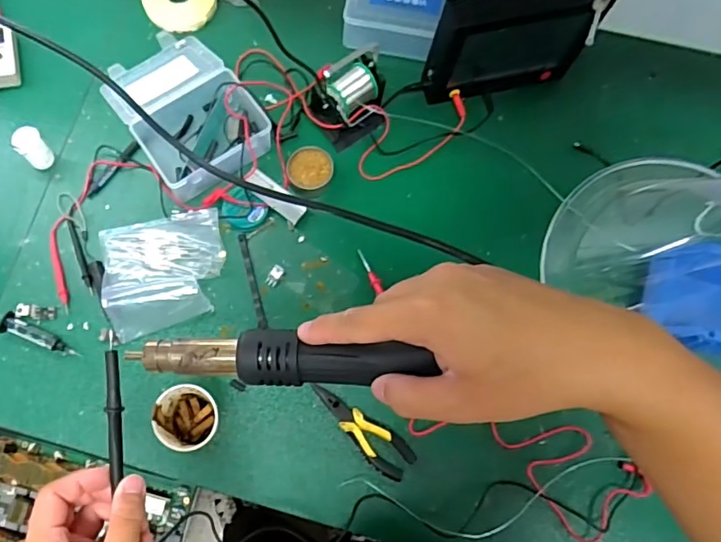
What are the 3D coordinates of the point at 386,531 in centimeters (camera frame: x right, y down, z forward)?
(3.1, 31.6, 63.4)

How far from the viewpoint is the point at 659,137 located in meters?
0.855

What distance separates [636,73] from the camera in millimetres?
891

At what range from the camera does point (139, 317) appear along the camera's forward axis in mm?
675

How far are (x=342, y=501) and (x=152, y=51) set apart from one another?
71.0cm

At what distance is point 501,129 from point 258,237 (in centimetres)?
37.7

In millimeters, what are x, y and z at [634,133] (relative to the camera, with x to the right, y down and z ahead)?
(383, -191, 852)

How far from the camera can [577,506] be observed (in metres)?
0.667

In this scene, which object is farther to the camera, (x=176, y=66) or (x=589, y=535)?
(x=176, y=66)

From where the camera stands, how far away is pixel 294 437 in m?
0.660

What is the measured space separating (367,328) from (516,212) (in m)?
0.541

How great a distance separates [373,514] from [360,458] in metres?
0.068

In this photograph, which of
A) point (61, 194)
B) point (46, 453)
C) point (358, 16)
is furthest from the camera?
point (358, 16)

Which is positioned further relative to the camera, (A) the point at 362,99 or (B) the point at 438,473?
(A) the point at 362,99

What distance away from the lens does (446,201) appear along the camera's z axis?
792mm

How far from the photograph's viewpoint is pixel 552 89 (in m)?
0.863

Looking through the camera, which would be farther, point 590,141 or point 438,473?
point 590,141

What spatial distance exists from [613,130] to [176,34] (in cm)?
66.1

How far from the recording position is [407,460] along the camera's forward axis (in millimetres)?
665

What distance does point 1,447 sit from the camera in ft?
1.918

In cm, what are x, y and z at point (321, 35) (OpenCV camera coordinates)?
(-6.7, -36.2, 87.3)

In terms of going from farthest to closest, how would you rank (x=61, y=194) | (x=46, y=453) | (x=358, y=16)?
(x=358, y=16) > (x=61, y=194) > (x=46, y=453)

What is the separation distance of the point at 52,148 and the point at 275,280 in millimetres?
389
